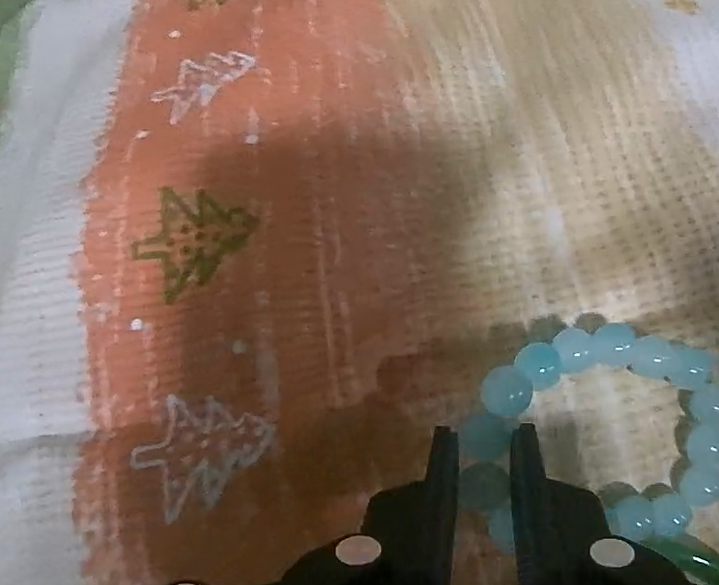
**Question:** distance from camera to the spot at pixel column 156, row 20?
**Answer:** The depth is 220 mm.

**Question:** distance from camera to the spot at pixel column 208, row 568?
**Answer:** The depth is 129 mm.

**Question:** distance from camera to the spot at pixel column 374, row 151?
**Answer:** The depth is 172 mm.

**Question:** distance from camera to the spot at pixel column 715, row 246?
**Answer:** The depth is 139 mm.

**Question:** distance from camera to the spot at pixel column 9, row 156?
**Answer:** The depth is 207 mm.

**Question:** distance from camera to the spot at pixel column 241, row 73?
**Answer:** The depth is 195 mm.

